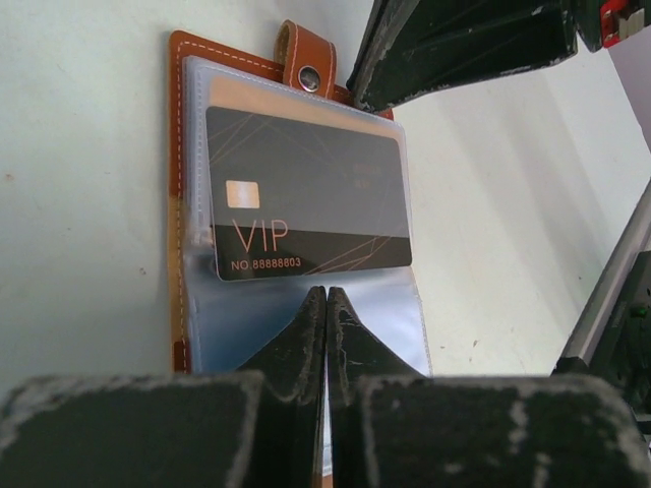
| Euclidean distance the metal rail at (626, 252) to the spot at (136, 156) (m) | 0.369 |
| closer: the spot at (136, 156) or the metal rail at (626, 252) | spot at (136, 156) |
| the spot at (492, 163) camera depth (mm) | 256 |
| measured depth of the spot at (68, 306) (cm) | 11.5 |
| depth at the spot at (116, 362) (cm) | 11.9 |
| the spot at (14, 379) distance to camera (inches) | 4.1 |
